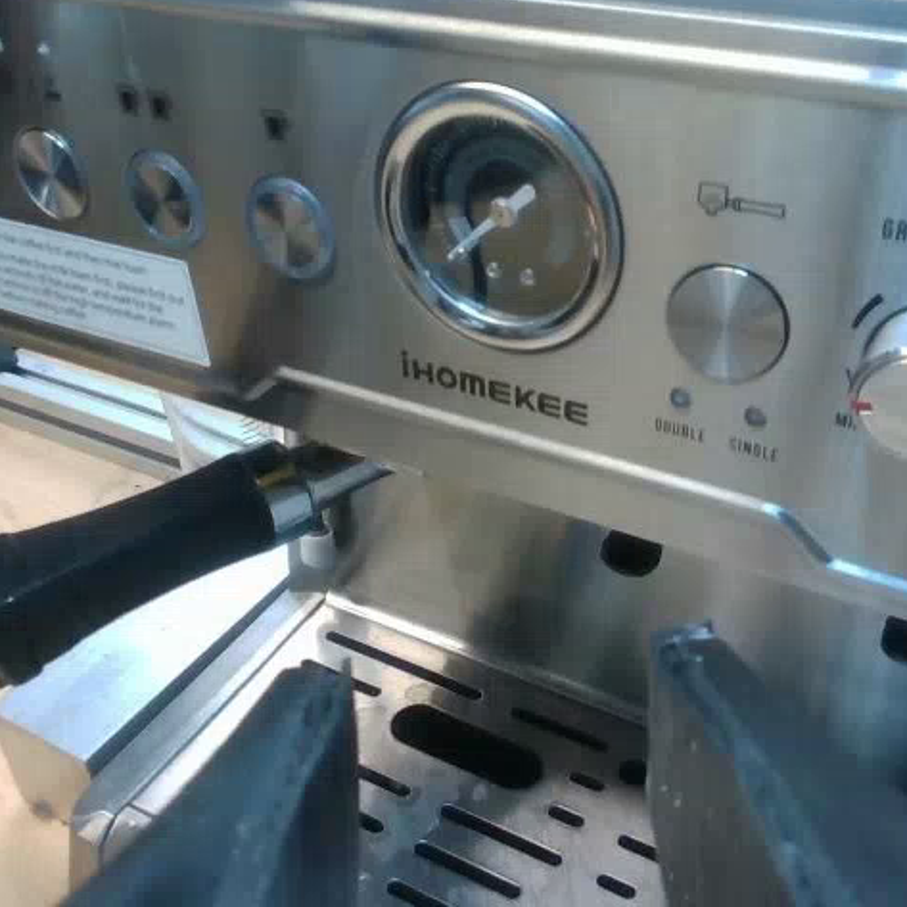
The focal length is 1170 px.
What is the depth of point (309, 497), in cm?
29.1
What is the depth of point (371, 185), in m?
0.207
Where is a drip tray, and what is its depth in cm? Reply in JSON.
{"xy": [503, 787], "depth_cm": 38.4}
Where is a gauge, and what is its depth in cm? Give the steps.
Location: (499, 202)
Endpoints: (500, 87), (500, 346)
Span in the image = 346 − 87 = 259 px
Actual span ≈ 4.6 cm
Distance from the camera = focal length × actual span ÷ span in the image = 1170 × 4.6 ÷ 259 = 20.8 cm
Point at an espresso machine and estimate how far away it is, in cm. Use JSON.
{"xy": [677, 279], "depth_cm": 18.6}
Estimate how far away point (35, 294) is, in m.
0.272
